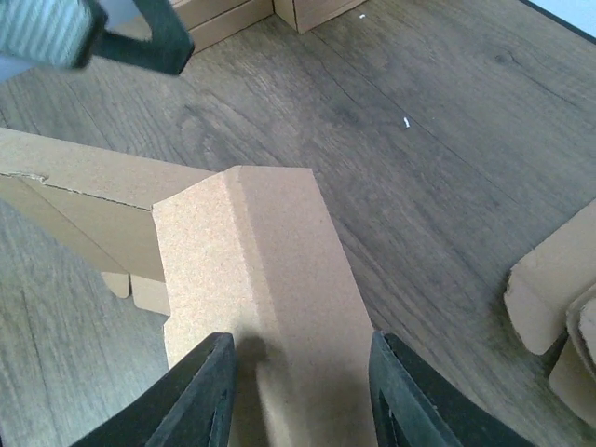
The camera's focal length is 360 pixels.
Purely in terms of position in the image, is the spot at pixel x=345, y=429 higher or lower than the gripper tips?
Lower.
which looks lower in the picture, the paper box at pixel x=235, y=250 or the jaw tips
The jaw tips.
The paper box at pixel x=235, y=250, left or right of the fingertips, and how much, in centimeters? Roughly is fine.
Left: 2 cm.
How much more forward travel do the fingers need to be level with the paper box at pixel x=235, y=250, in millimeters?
Around 22 mm.
